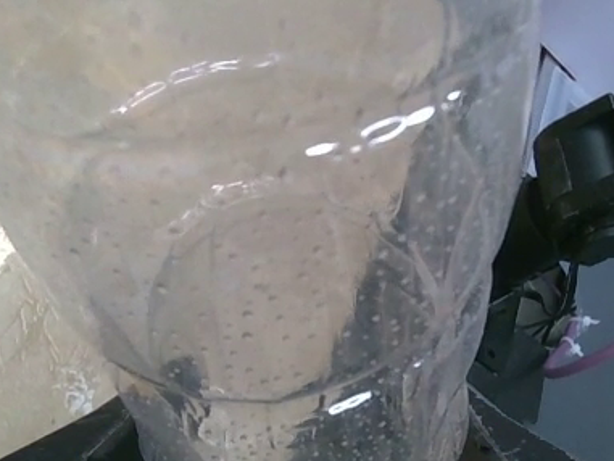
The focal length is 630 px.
lens-to-spot at pixel (547, 92) distance - 63.6 cm.
front-most of the spot at pixel (584, 355), the spot at pixel (65, 382) - The spot at pixel (65, 382).
depth to the spot at pixel (39, 295) - 30.7 cm.
which nearer the spot at pixel (535, 456) vs the spot at pixel (13, 379) - The spot at pixel (535, 456).
camera depth of the spot at pixel (34, 426) - 28.2 cm.
